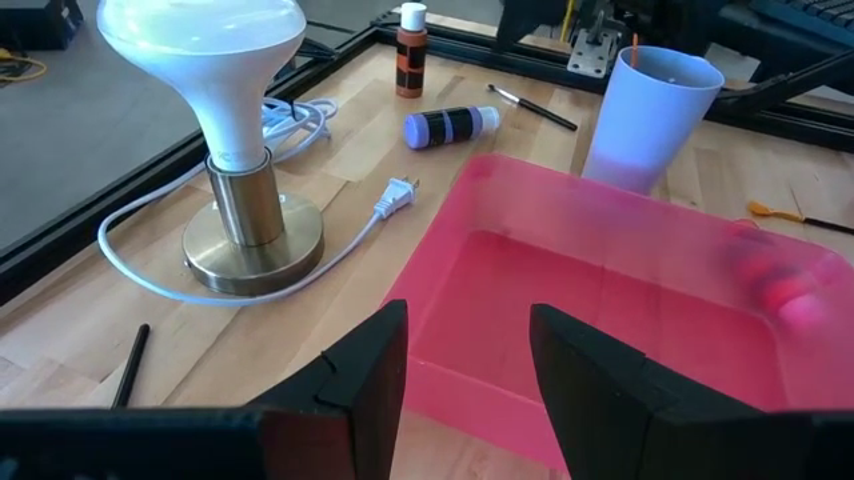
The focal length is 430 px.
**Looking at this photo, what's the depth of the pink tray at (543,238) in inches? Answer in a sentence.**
Its depth is about 13.6 in.

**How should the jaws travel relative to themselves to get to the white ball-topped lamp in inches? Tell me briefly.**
4.2 in left, 2.9 in up and 4.4 in forward, gripper frame.

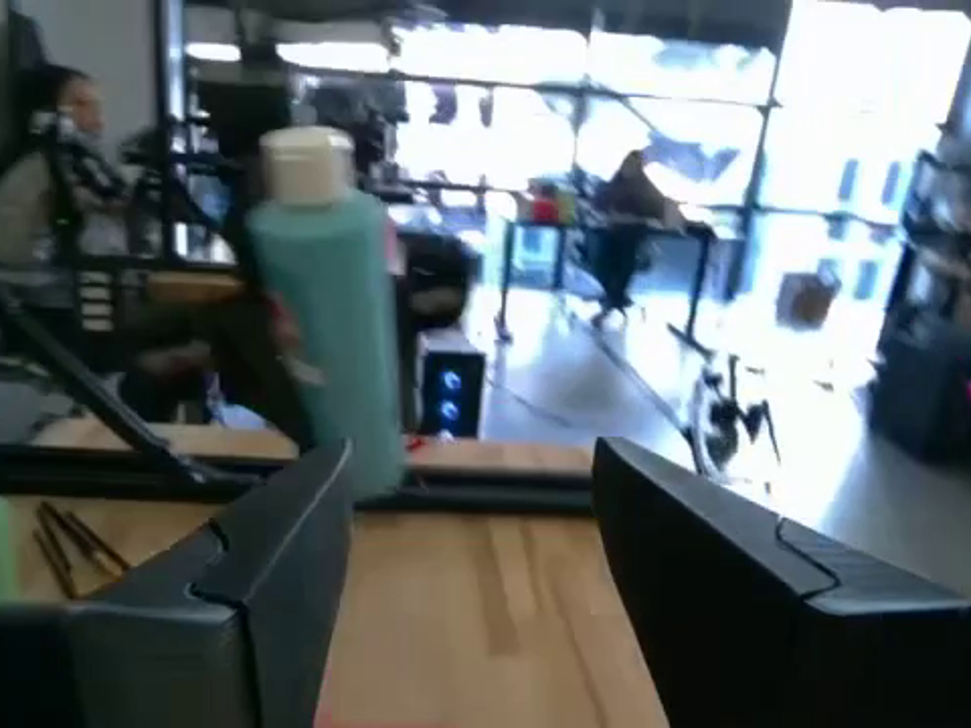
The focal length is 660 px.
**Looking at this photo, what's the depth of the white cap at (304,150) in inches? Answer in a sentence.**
Its depth is about 11.2 in.

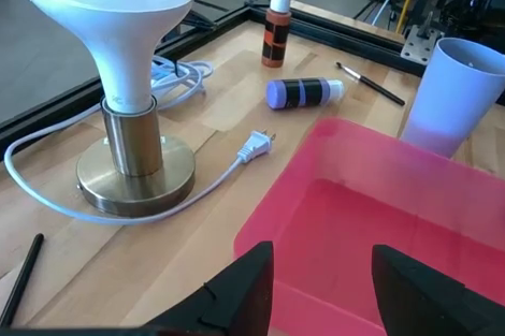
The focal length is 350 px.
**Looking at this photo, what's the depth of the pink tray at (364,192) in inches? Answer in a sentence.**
Its depth is about 13.9 in.

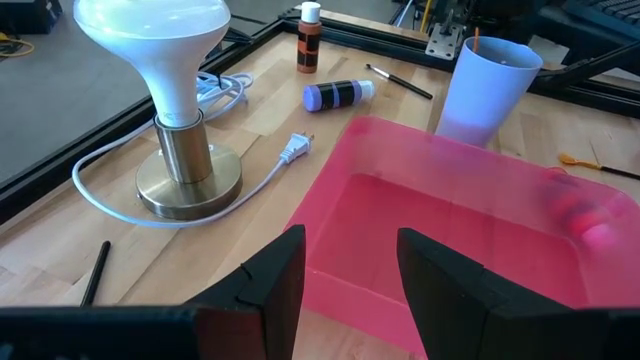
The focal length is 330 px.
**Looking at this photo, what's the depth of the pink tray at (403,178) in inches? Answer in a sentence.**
Its depth is about 13.7 in.

